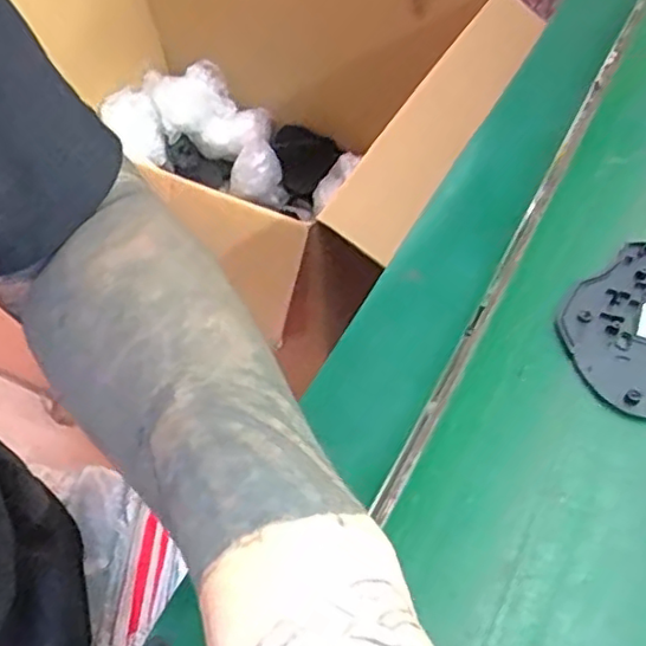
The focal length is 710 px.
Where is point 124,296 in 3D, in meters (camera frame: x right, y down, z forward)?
(-0.071, -0.009, 0.260)

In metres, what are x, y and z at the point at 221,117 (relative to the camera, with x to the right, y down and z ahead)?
(-0.140, -0.283, 1.016)

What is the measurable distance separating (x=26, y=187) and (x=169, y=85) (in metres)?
0.84

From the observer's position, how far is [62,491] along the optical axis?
1.438 ft

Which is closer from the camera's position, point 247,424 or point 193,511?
point 193,511

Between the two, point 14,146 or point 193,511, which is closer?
point 193,511

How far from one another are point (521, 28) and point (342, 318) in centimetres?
37.8

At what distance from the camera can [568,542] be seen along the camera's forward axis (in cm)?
26.8

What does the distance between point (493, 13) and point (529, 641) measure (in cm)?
67.2

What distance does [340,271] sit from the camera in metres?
0.54

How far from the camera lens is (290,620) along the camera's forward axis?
162mm

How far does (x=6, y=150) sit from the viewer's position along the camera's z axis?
260mm

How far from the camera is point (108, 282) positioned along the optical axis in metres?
0.27

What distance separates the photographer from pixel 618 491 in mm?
280

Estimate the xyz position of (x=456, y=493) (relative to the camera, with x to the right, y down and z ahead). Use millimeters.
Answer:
(55, 71, 286)

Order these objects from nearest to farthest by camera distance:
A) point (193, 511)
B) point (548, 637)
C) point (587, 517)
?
point (193, 511), point (548, 637), point (587, 517)

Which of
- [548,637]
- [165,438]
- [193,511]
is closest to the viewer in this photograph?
[193,511]

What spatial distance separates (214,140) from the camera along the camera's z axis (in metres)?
1.04

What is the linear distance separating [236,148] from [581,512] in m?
0.85

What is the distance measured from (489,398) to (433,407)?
2.6 centimetres

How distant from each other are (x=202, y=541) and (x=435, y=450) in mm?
141

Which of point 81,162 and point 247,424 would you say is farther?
point 81,162

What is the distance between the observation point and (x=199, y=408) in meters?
0.22
